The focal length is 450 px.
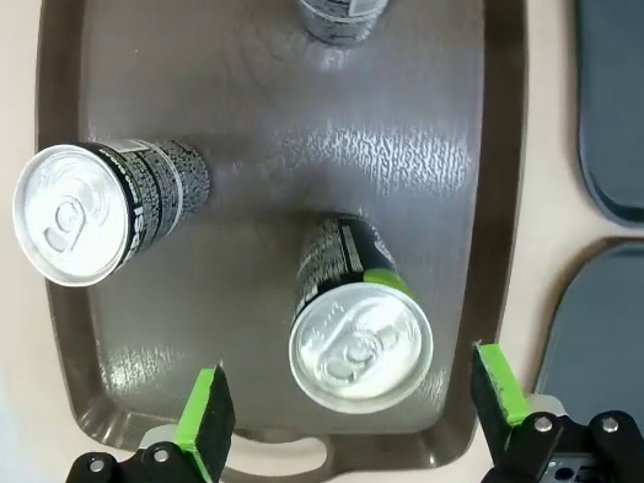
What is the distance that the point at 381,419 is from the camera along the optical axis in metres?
0.30

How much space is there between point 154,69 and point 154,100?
0.062ft

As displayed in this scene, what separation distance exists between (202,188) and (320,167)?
0.228 feet

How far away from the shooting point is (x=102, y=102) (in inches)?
9.65

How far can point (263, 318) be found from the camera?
28.1cm

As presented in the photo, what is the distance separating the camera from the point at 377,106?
9.80 inches

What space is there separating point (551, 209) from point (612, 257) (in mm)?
69

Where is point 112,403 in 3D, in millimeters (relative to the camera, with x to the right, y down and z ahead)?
(-158, 124, 297)

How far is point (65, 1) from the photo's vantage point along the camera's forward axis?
0.22 metres

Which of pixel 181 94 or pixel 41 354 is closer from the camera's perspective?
pixel 181 94

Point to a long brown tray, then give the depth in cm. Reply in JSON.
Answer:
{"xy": [286, 165], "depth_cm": 25.7}

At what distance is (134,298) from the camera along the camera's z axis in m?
0.28

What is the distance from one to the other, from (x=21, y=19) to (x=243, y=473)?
0.36 m

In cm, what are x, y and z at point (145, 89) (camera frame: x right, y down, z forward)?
(-10.6, -9.2, 24.4)

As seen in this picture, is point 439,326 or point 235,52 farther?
point 439,326

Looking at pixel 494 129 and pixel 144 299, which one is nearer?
pixel 494 129

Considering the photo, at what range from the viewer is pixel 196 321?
28.2 centimetres

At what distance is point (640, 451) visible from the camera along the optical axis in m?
0.08
